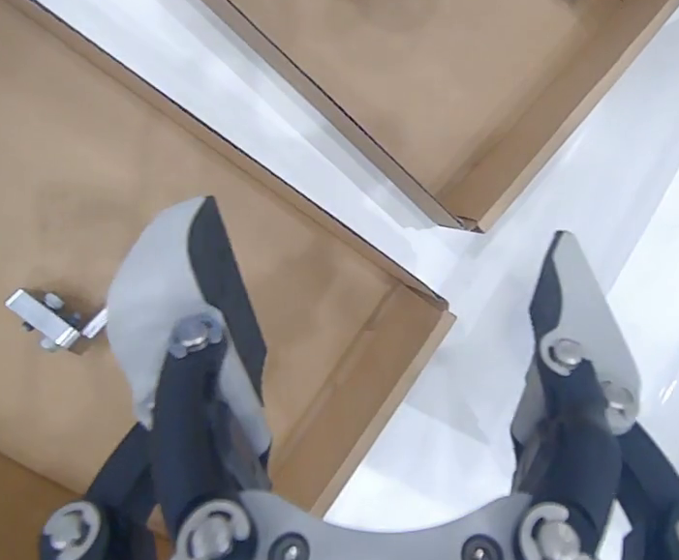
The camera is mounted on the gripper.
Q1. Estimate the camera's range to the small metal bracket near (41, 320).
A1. 0.237 m.

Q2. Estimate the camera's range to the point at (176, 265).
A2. 0.093 m.

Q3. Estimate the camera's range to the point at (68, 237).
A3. 0.243 m.

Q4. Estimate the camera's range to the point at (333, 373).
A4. 0.285 m.

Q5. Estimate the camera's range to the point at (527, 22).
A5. 0.268 m.

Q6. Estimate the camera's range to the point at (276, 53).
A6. 0.219 m.

